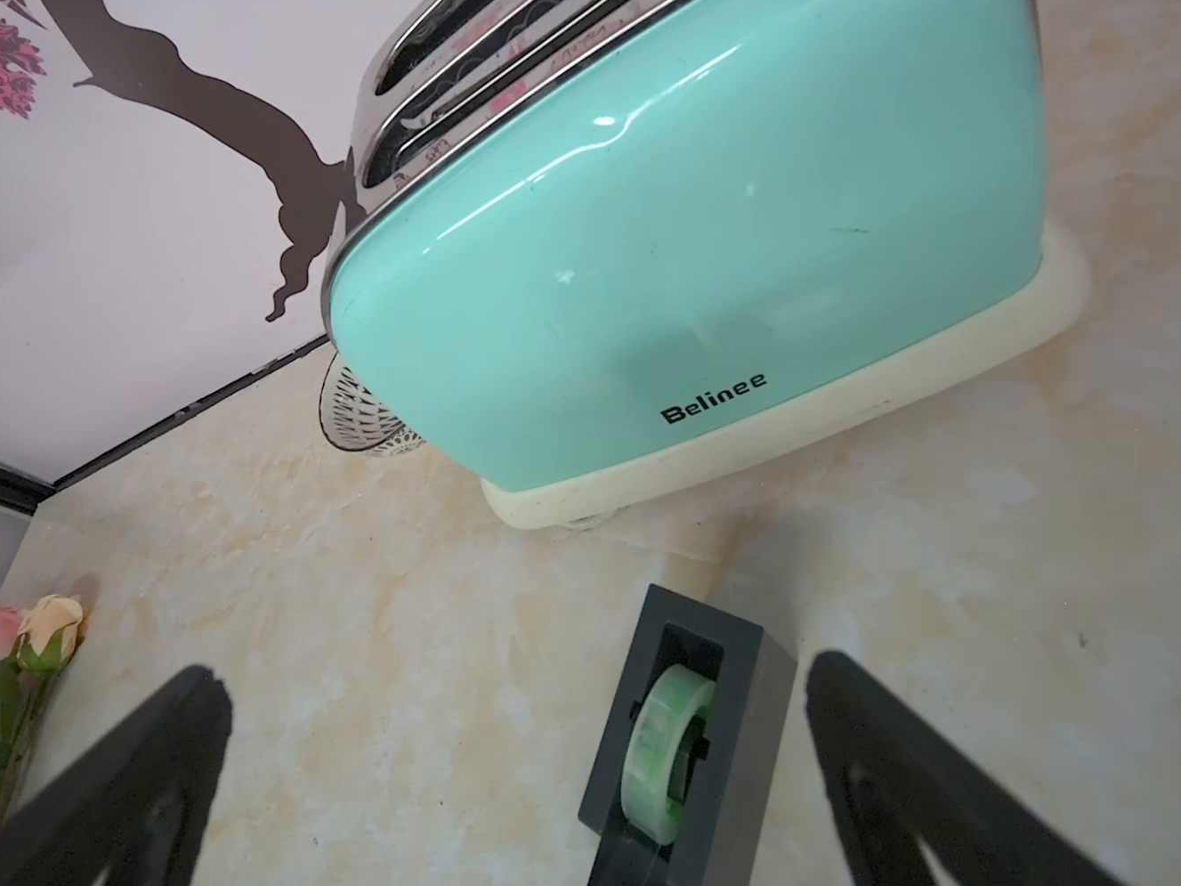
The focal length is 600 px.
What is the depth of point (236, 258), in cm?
55.0
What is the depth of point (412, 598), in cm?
36.3
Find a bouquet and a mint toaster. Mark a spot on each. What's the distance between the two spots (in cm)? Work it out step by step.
Bouquet: at (12, 657), depth ≈ 51.9 cm
Mint toaster: at (706, 231), depth ≈ 19.3 cm
Gap in the image plane ≈ 57.3 cm
Depth gap = 51.9 - 19.3 = 32.6 cm
Distance = √(gap in the image plane² + depth gap²) = √(57.3² + 32.6²) = 65.9 cm
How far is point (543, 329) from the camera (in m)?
0.222
